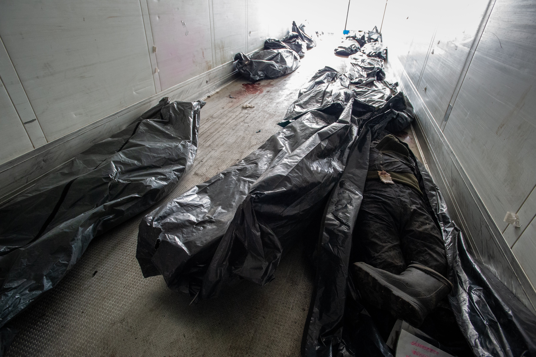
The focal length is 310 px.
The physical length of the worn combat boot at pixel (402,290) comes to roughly 290 mm.
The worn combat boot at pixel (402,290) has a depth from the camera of 955 mm.
